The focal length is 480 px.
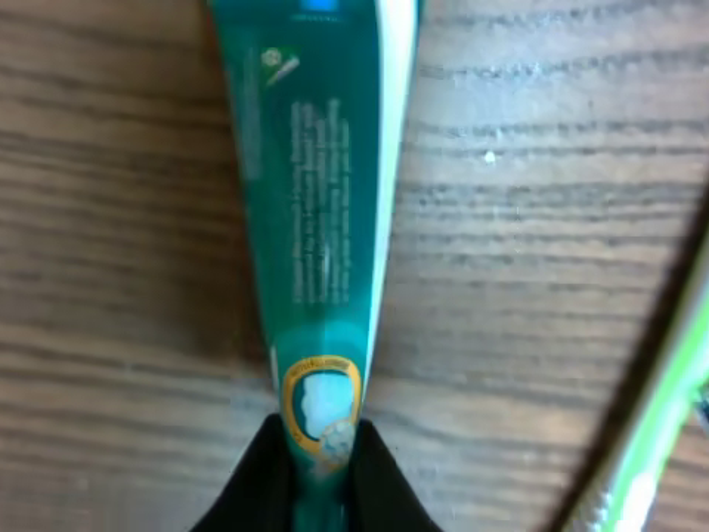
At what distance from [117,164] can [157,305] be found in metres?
0.03

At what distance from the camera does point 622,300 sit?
10.1cm

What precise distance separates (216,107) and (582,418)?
0.10 m

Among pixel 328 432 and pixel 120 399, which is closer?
pixel 328 432

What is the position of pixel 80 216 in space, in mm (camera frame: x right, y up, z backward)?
(-56, 10, -95)

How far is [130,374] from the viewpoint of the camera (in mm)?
105

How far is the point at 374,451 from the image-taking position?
7.6cm

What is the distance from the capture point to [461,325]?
102 mm

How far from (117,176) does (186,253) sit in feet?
0.07

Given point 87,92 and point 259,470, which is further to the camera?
point 87,92

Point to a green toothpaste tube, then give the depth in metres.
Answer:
[318,192], 0.073 metres

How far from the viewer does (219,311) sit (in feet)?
0.33

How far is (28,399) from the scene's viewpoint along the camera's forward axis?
106mm

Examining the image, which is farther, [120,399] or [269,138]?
[120,399]

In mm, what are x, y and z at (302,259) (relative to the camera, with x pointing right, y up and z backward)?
(-8, 1, -75)

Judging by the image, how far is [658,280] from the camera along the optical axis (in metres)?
0.10

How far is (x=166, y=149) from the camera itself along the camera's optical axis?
0.09 m

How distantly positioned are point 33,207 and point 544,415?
118 mm
